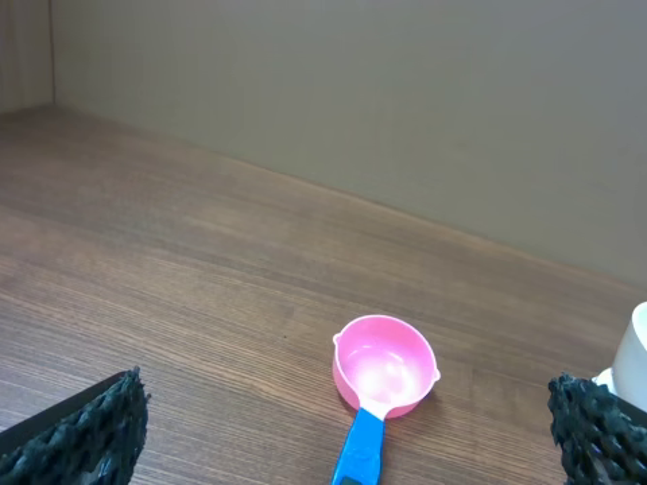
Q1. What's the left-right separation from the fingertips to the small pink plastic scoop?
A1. 1.9 cm to the right

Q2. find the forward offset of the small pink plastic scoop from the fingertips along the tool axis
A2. Roughly 19.6 cm

